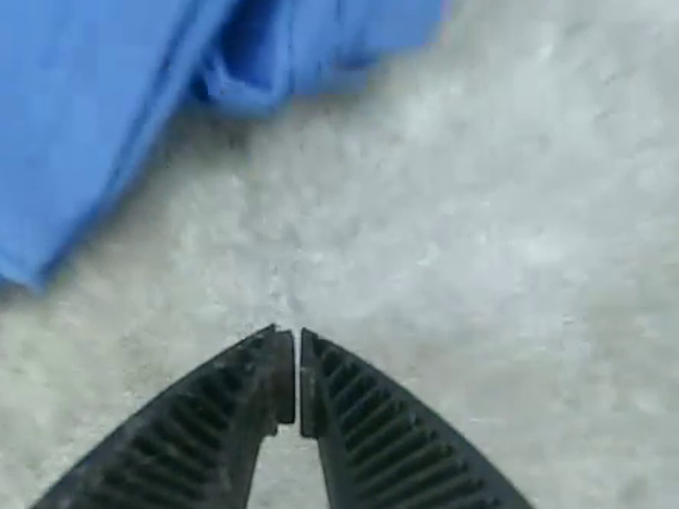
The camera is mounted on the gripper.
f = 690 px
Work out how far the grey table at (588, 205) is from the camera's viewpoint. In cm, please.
Depth: 14.7 centimetres.
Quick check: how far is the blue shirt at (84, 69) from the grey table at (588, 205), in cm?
Looks like 10.3 centimetres.
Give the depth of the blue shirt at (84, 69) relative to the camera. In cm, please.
That's 12.7 centimetres.
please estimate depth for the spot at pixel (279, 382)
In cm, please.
12.2 centimetres from the camera.
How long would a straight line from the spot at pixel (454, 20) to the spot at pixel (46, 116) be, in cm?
Roughly 7.9 centimetres in a straight line.
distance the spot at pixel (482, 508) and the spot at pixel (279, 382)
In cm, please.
I get 4.5 centimetres.
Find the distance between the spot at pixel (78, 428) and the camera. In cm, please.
Looks like 15.4 centimetres.
